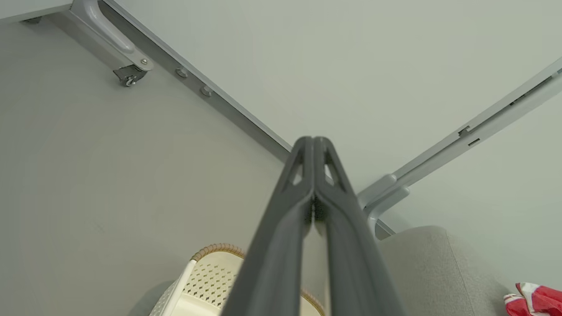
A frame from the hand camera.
How far away does the surface at (158, 9) sit from the point where this was shot, in mm? A rough figure will do. Use a full sentence. Answer: The camera sees the surface at (158, 9) at a depth of 758 mm.
Which one's further back, the surface at (78, 131) or the surface at (324, 95)? Use a full sentence. Answer: Given the surface at (78, 131) and the surface at (324, 95), the farther one from the lens is the surface at (324, 95).
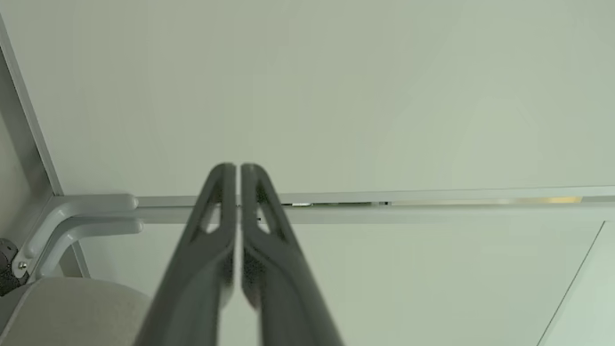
How far away does the surface at (364, 220) sit from the point where this was shot, in mm? A rough figure will do. Use a full sentence. Answer: The camera sees the surface at (364, 220) at a depth of 953 mm.
Which one's further back, the surface at (497, 138) or the surface at (252, 60)? Use a full sentence. Answer: Given the surface at (497, 138) and the surface at (252, 60), the farther one from the lens is the surface at (497, 138).
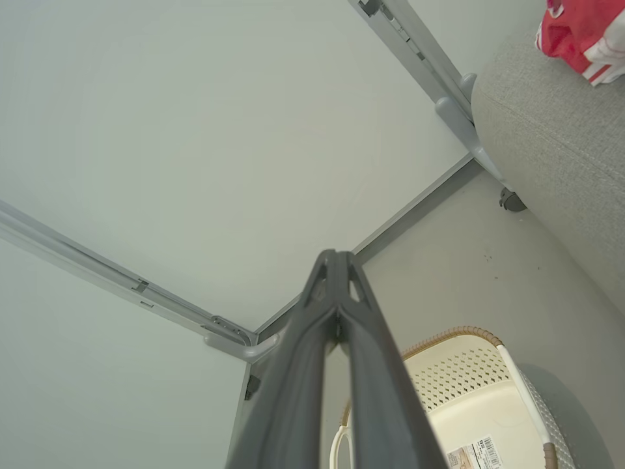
How far away does the surface at (291, 171) sit from the point where this was shot, in mm? A rough figure will do. Use a full sentence. Answer: The camera sees the surface at (291, 171) at a depth of 821 mm.
Which one's further back, the surface at (261, 148) or the surface at (340, 40)? Use a full sentence. Answer: Given the surface at (261, 148) and the surface at (340, 40), the farther one from the lens is the surface at (261, 148).
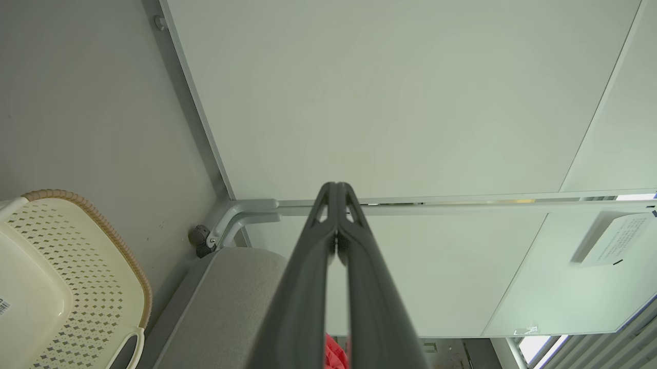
How far away does the surface at (372, 146) sit from the point where this was shot, in mm? A rough figure will do. Use a full sentence. Answer: The camera sees the surface at (372, 146) at a depth of 776 mm.
Which one's further back, the surface at (501, 298) or the surface at (600, 28)? Use a full sentence. Answer: Given the surface at (501, 298) and the surface at (600, 28), the farther one from the lens is the surface at (501, 298).
